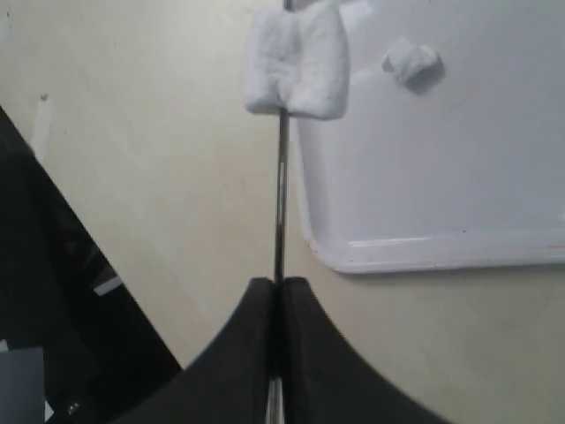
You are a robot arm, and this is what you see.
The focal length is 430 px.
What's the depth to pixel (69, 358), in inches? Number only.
18
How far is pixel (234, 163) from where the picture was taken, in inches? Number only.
13
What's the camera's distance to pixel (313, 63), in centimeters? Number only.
10
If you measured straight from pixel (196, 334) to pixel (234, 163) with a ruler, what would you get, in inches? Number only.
5
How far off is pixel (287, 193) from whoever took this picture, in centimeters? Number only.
30
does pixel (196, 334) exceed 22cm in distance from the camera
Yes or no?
Yes.
